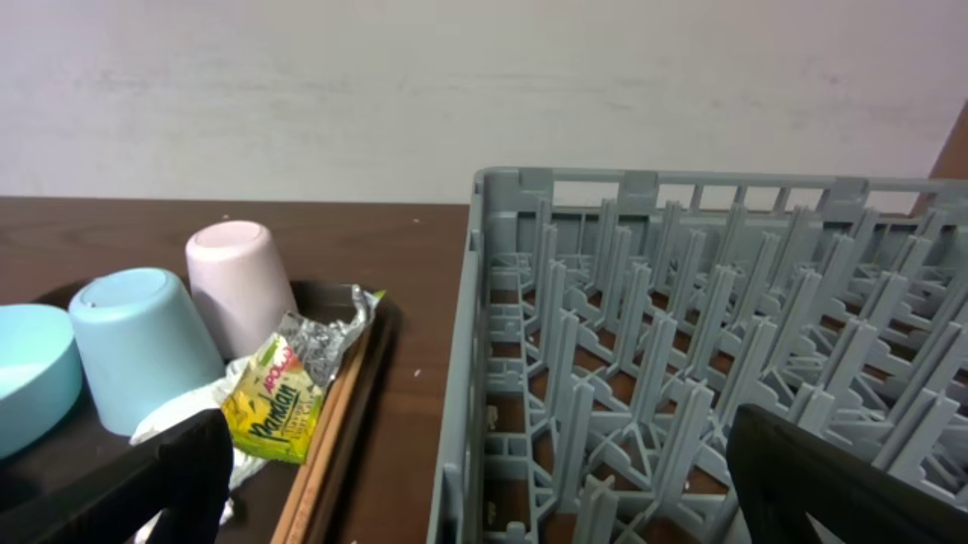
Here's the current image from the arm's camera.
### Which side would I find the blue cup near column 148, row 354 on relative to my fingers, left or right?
Left.

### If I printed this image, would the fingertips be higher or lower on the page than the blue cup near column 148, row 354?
Lower.

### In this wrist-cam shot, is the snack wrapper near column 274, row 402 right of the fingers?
no

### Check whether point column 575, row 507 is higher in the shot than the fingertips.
No.

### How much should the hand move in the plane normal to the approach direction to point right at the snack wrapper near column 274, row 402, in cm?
12.6 cm left; 12.7 cm down.

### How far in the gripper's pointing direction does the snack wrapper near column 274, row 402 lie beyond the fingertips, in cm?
16.5 cm forward.

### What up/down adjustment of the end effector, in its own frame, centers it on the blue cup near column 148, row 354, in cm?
9.0 cm down.

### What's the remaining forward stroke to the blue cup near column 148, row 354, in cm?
Approx. 16.2 cm.

